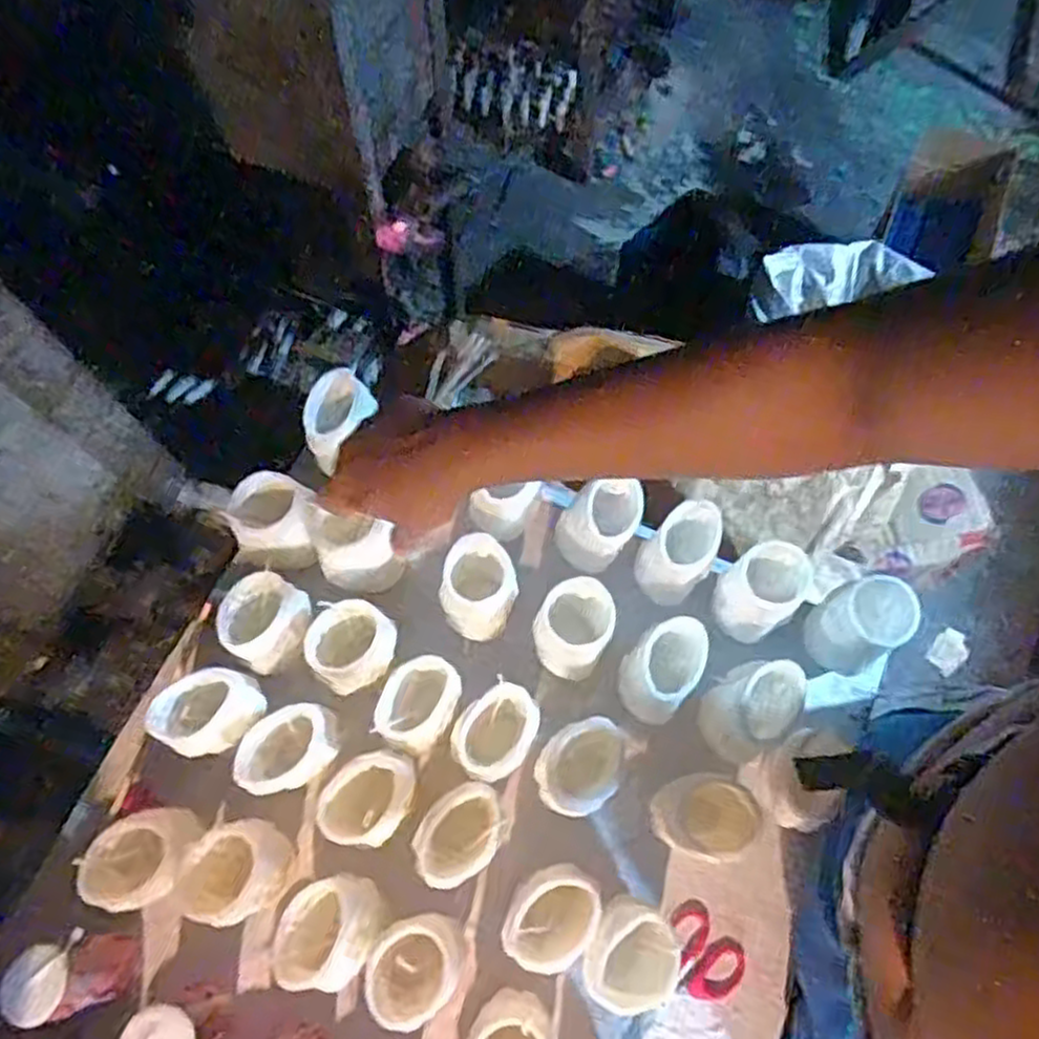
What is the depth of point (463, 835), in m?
0.617
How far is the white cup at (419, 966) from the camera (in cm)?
60.7
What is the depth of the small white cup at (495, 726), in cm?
68.1
